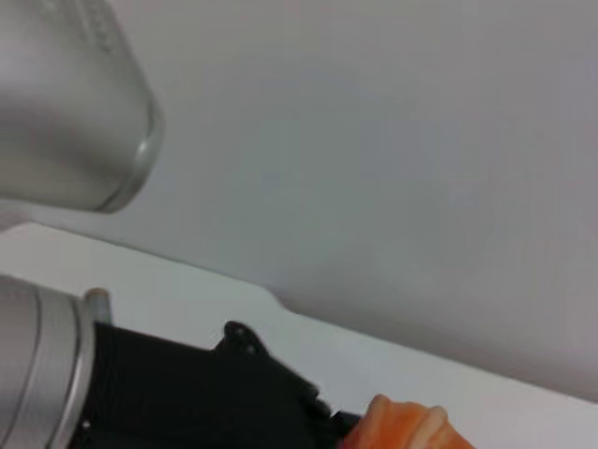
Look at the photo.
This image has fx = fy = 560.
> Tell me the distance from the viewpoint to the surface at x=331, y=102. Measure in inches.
The surface at x=331, y=102 sits about 16.8 inches away.
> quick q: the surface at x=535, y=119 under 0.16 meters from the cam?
no
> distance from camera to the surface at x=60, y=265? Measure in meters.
Looks like 0.662 meters.
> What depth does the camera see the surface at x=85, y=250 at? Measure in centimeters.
Its depth is about 68.6 centimeters.
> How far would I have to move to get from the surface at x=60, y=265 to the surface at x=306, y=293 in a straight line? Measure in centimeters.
Approximately 30.3 centimeters.
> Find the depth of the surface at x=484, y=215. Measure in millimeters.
412 millimeters, roughly.
